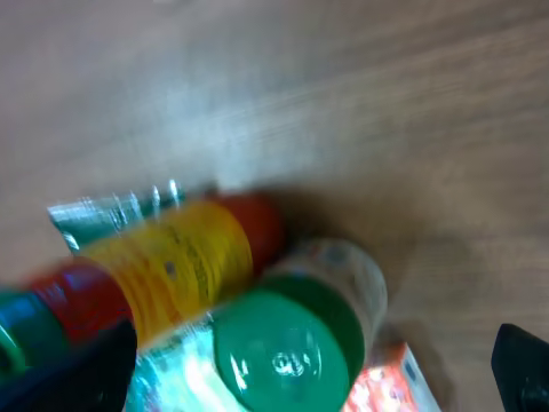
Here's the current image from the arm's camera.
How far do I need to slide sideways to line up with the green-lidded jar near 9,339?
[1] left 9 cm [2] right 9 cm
[1] left 9 cm
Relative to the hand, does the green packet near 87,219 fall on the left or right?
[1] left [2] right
[1] left
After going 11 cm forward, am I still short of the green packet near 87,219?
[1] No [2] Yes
[2] Yes
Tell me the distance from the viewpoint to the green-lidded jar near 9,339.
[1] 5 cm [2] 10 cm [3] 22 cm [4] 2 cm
[2] 10 cm
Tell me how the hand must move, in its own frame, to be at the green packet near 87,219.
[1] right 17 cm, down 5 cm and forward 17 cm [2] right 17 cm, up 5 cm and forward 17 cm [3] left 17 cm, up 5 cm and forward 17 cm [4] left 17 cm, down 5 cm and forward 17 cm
[4] left 17 cm, down 5 cm and forward 17 cm
